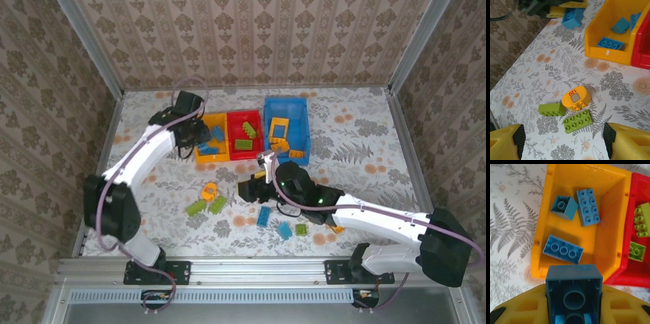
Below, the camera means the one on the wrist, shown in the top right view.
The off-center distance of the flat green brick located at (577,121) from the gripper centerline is 3.3 centimetres to the right.
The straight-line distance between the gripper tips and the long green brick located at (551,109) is 21.9 centimetres.
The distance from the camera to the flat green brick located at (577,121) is 28.2 centimetres.
